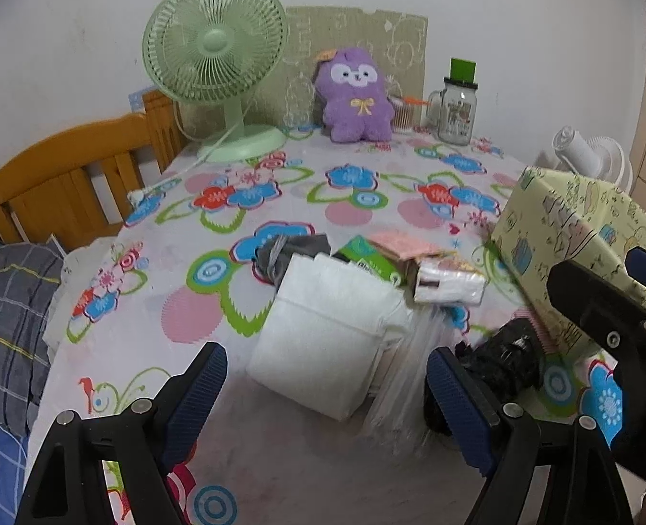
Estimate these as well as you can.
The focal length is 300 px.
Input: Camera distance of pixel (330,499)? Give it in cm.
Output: Approx. 12.6 cm.
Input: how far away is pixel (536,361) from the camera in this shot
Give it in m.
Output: Approx. 0.152 m.
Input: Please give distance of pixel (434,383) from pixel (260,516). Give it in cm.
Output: Approx. 12.4 cm.
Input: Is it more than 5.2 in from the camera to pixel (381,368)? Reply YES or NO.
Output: YES.
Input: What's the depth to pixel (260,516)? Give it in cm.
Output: Approx. 11.7 cm.
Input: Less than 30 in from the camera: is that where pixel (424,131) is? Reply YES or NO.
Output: YES.
